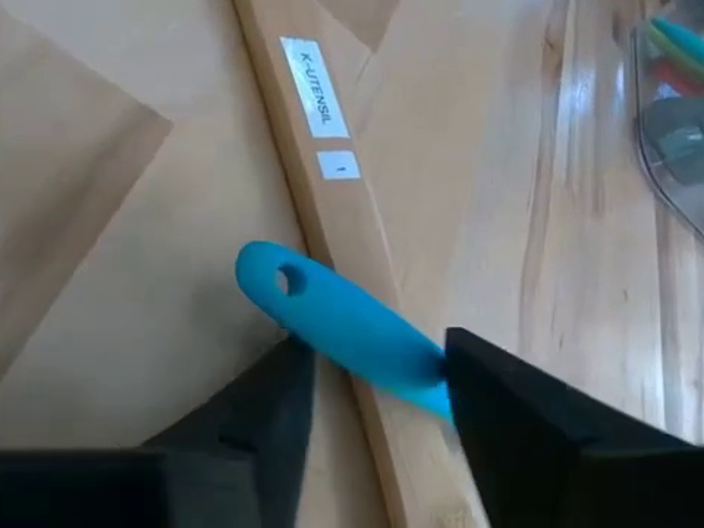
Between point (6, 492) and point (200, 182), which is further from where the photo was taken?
point (200, 182)

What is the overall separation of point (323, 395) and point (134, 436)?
0.034 m

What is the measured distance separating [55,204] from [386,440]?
0.070 meters

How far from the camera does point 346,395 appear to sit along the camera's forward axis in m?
0.094

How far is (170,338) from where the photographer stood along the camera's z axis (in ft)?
0.252

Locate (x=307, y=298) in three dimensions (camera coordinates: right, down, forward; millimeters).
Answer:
(-7, 6, 78)

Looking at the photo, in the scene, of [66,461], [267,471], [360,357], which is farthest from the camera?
[360,357]

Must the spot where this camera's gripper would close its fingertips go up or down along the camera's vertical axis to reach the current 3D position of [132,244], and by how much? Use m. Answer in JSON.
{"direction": "up", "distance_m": 0.022}

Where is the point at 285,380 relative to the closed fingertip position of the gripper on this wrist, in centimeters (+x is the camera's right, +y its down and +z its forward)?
(-1.9, 0.0, -3.2)

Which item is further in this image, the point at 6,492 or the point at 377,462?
the point at 377,462

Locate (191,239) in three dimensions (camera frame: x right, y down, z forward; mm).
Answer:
(-28, -4, 82)

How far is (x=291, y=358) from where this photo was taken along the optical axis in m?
0.084

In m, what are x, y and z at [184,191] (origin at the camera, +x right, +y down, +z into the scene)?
(-0.030, -0.013, 0.083)

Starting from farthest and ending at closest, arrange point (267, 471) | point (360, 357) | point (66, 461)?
point (360, 357), point (267, 471), point (66, 461)

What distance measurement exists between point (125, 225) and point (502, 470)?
0.073 m

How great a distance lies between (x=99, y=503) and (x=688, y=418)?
22.3cm

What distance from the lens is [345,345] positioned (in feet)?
0.266

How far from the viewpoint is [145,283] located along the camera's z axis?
76 millimetres

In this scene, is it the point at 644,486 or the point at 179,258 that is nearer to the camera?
the point at 644,486

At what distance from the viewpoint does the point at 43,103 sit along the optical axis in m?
0.072

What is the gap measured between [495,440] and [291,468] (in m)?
0.034

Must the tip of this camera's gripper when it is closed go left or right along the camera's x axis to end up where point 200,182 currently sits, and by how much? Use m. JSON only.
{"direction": "left", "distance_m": 0.035}

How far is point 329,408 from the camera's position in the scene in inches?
3.58

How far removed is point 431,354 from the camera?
9.2 cm

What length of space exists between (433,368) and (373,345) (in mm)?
16

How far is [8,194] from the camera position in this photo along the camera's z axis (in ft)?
0.218

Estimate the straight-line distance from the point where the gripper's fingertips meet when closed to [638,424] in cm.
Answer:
5.5
